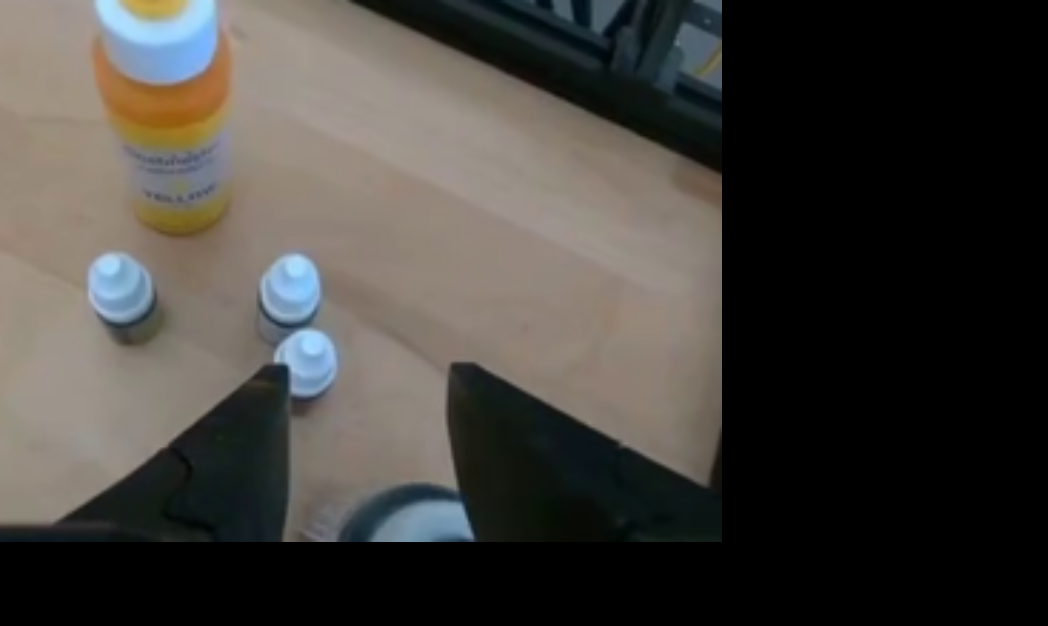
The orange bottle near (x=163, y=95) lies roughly 9.2 centimetres from the fingertips.
